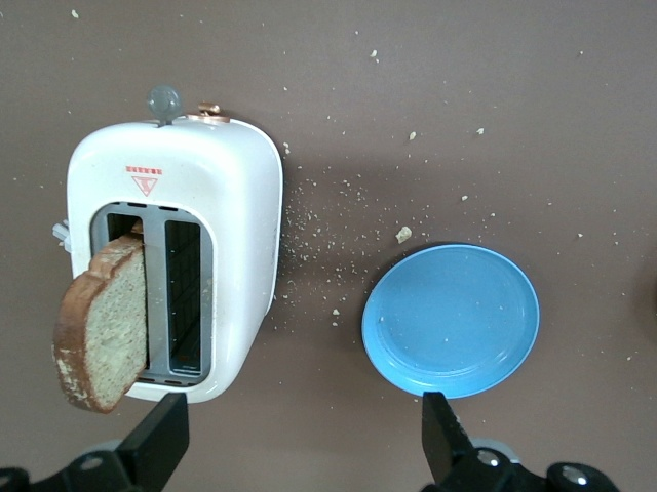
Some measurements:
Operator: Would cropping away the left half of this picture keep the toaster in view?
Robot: no
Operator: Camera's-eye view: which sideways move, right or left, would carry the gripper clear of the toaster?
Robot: right
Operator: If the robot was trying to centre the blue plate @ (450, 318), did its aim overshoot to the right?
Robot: no
